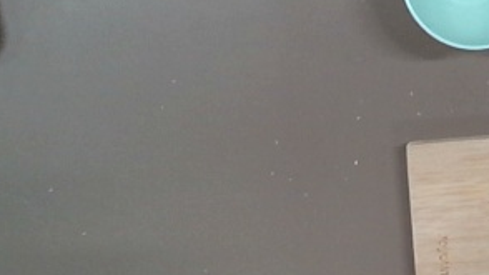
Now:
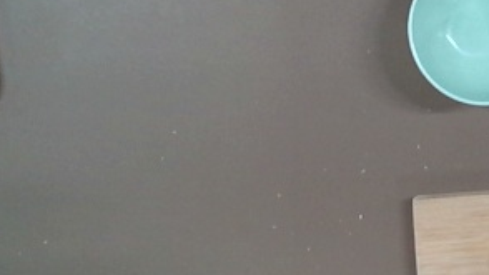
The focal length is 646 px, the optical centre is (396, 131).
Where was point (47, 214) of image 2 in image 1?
[51, 162]
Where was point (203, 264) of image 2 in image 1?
[204, 209]
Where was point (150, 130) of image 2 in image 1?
[150, 80]
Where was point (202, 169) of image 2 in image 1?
[201, 117]
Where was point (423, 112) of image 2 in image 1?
[416, 59]
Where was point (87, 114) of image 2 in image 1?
[88, 64]
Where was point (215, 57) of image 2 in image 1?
[212, 7]
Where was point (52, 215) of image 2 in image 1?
[56, 164]
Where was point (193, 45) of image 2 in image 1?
out of view
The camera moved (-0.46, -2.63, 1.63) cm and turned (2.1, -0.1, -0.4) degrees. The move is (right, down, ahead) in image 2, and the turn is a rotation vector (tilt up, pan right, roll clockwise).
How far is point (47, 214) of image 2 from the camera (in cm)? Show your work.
In image 1: (51, 162)
Lens distortion: small
With the camera's turn undone = (51, 162) rotated by (-2.1, 0.1, 0.4) degrees = (51, 183)
Disparity in y = 183 − 214 = -31 px
Pixels from centre = 183 − 131 = 52 px
Depth = (focal length × move down − pixels from centre × move ahead) / disparity = (646 × (-2.63) − 52 × 1.63) / (-31) = (-1698.98 − 84.76) / (-31) = -1783.74 / (-31) = 57.5 cm
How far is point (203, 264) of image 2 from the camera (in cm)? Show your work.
In image 1: (204, 209)
Lens distortion: small
With the camera's turn undone = (204, 209) rotated by (-2.1, 0.1, 0.4) degrees = (204, 232)
Disparity in y = 232 − 264 = -32 px
Pixels from centre = 232 − 131 = 101 px
Depth = (focal length × move down − pixels from centre × move ahead) / disparity = (646 × (-2.63) − 101 × 1.63) / (-32) = (-1698.98 − 164.63) / (-32) = -1863.61 / (-32) = 58.2 cm
